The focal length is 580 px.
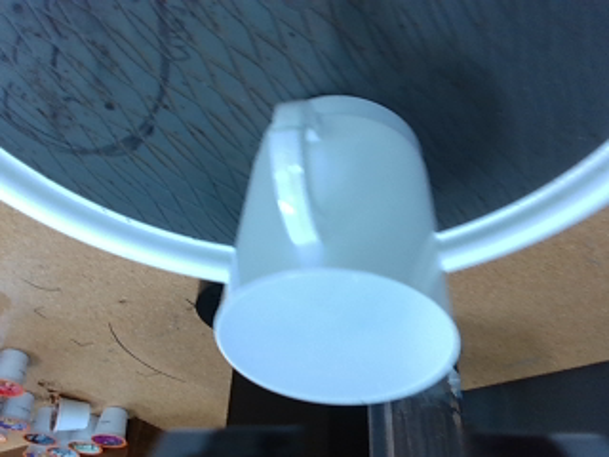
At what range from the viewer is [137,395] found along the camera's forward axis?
81.8 cm

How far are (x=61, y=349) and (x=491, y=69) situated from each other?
678mm

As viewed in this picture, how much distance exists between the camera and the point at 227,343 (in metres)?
0.180

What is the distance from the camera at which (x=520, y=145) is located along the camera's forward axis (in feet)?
0.716

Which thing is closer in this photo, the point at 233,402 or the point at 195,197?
the point at 195,197

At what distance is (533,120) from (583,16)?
0.132 ft

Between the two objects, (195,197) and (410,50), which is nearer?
(410,50)

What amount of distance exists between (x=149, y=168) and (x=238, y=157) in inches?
1.49

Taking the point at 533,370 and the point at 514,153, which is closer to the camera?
the point at 514,153

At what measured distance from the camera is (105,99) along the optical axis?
214 millimetres

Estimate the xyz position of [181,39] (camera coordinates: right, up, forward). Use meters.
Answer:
(-0.044, 0.063, 0.195)

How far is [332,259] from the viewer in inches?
5.94

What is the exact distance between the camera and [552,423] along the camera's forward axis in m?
0.703

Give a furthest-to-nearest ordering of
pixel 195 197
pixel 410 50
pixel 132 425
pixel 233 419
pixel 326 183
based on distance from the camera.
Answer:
pixel 132 425 → pixel 233 419 → pixel 195 197 → pixel 410 50 → pixel 326 183

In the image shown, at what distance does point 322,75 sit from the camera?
0.663 ft

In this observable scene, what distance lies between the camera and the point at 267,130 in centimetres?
22.1

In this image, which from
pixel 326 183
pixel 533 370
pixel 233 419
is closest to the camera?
pixel 326 183

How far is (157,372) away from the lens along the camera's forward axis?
76.5 centimetres

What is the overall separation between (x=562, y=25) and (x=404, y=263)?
0.093 metres

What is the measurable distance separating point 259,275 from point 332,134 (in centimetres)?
5.8

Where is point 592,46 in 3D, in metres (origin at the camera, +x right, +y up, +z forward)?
(0.089, 0.058, 0.187)

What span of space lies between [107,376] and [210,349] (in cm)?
16.6

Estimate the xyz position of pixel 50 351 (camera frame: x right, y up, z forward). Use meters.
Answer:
(-0.329, -0.154, 0.730)
